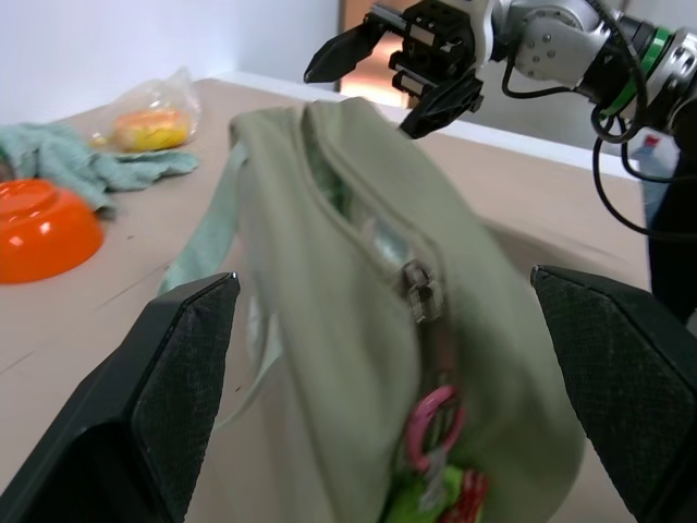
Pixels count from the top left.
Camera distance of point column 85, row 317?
0.317 metres
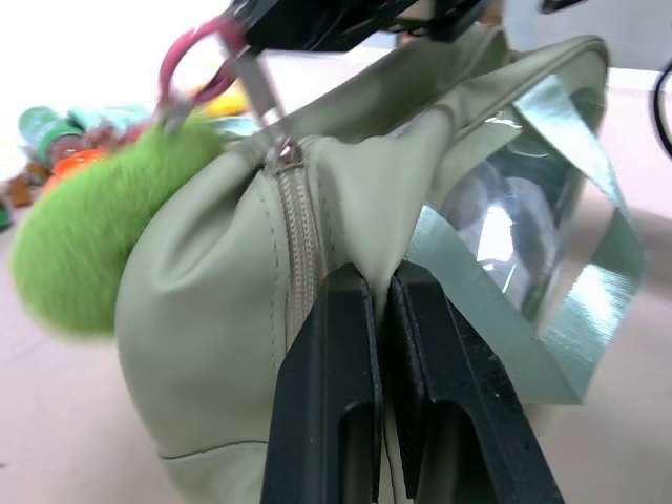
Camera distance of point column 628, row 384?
0.189 metres
